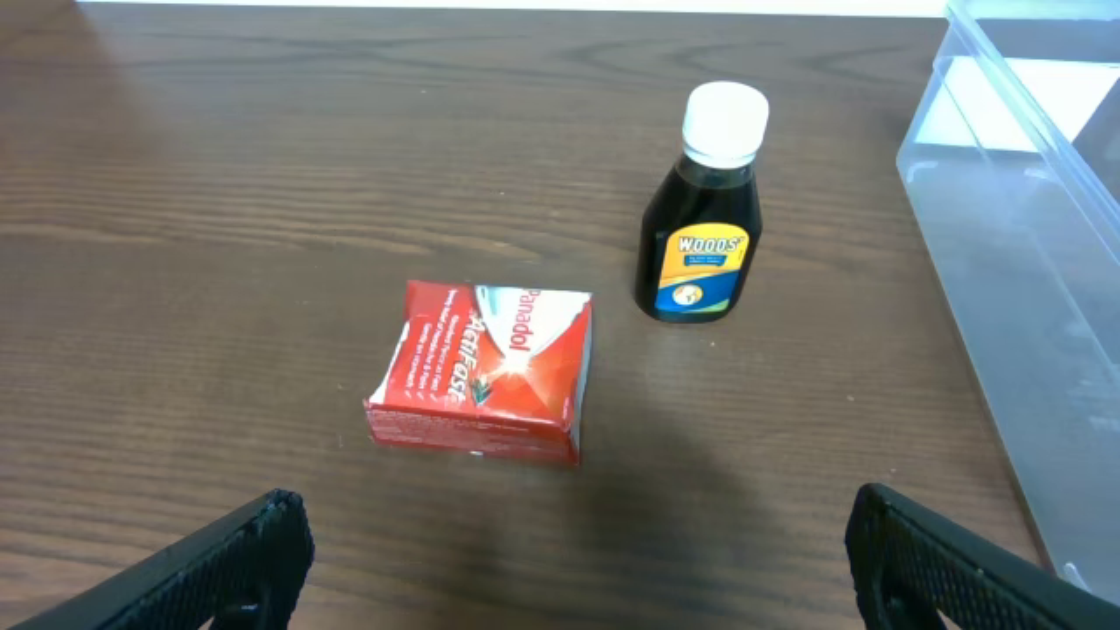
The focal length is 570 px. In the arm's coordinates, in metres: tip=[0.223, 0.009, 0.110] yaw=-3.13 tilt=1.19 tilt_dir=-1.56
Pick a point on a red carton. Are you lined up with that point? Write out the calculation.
Red carton: pixel (480, 392)
Going straight down, the gripper lands: below the picture
Offset right in the picture ≈ -0.032 m
Offset up in the picture ≈ 0.086 m
Picture right, in the arm's axes = (cos(yaw), sin(yaw)) = (cos(-3.13), sin(-3.13)) = (-1.000, -0.012)
Picture up, in the arm's axes = (-sin(yaw), cos(yaw)) = (0.012, -1.000)
Move = offset right × picture right + offset up × picture up = -0.032 × (-1.000, -0.012) + 0.086 × (0.012, -1.000) = (0.033, -0.086) m
New position = tip + move = (0.223, 0.009) + (0.033, -0.086) = (0.256, -0.077) m
Length of the move = √(0.033² + (-0.086)²) = 0.092 m
Lined up (within 0.02 m)? 0.092 ≥ 0.02, so no
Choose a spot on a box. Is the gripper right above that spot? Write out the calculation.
Box: pixel (1008, 156)
Going straight down, the gripper lands: below the picture
Offset right in the picture ≈ 0.195 m
Offset up in the picture ≈ 0.181 m
Picture right, in the arm's axes = (cos(yaw), sin(yaw)) = (cos(-3.13), sin(-3.13)) = (-1.000, -0.012)
Picture up, in the arm's axes = (-sin(yaw), cos(yaw)) = (0.012, -1.000)
Move = offset right × picture right + offset up × picture up = 0.195 × (-1.000, -0.012) + 0.181 × (0.012, -1.000) = (-0.193, -0.183) m
New position = tip + move = (0.223, 0.009) + (-0.193, -0.183) = (0.030, -0.174) m
Length of the move = √((-0.193)² + (-0.183)²) = 0.266 m
Lined up (within 0.02 m)? 0.266 ≥ 0.02, so no
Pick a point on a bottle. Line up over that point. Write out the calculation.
Bottle: pixel (702, 221)
Going straight down, the gripper lands: below the picture
Offset right in the picture ≈ 0.057 m
Offset up in the picture ≈ 0.148 m
Picture right, in the arm's axes = (cos(yaw), sin(yaw)) = (cos(-3.13), sin(-3.13)) = (-1.000, -0.012)
Picture up, in the arm's axes = (-sin(yaw), cos(yaw)) = (0.012, -1.000)
Move = offset right × picture right + offset up × picture up = 0.057 × (-1.000, -0.012) + 0.148 × (0.012, -1.000) = (-0.055, -0.149) m
New position = tip + move = (0.223, 0.009) + (-0.055, -0.149) = (0.168, -0.140) m
Length of the move = √((-0.055)² + (-0.149)²) = 0.159 m
Lined up before moving (within 0.02 m)? 0.159 ≥ 0.02, so no
